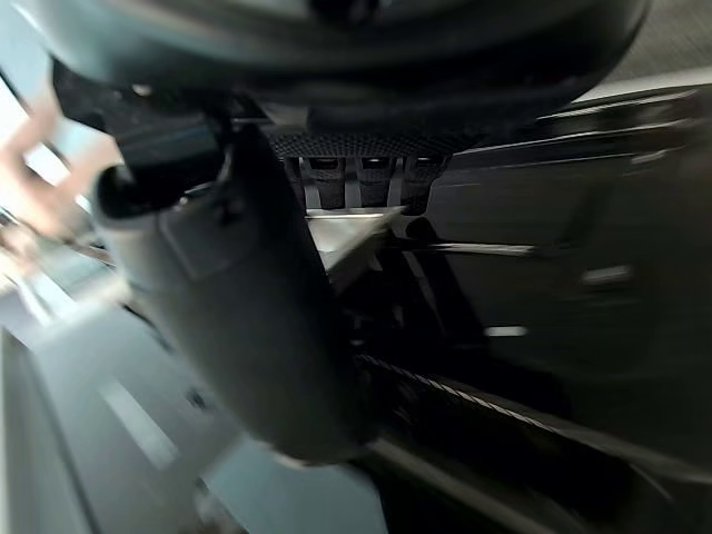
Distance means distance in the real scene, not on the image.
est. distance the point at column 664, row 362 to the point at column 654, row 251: 0.049 metres
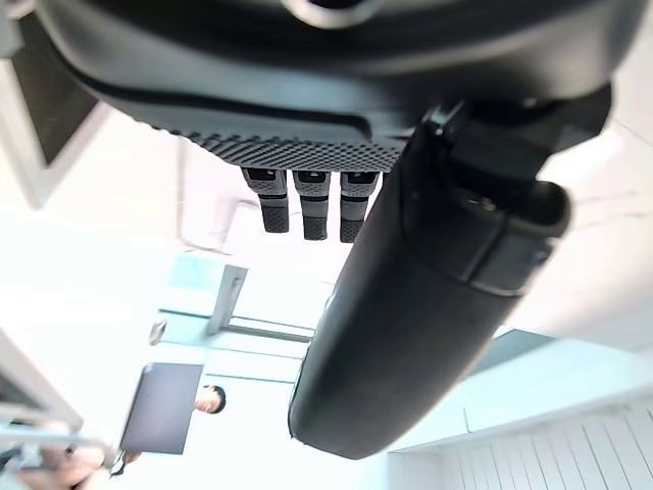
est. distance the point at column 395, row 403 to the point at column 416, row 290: 0.027 metres
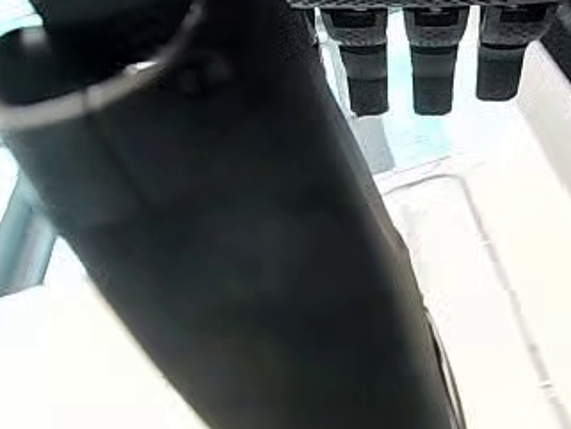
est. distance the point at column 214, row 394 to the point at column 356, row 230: 0.025 metres
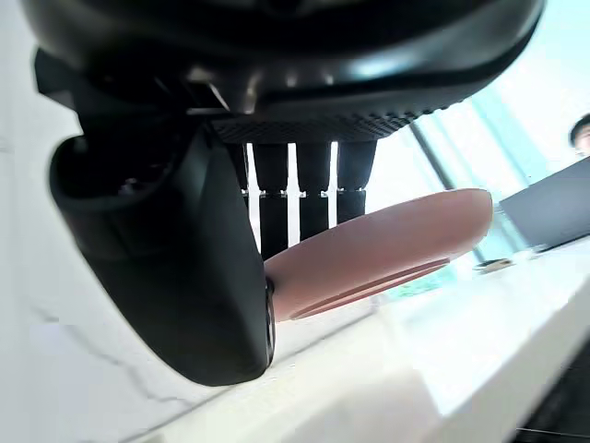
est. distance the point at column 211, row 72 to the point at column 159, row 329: 0.052 metres
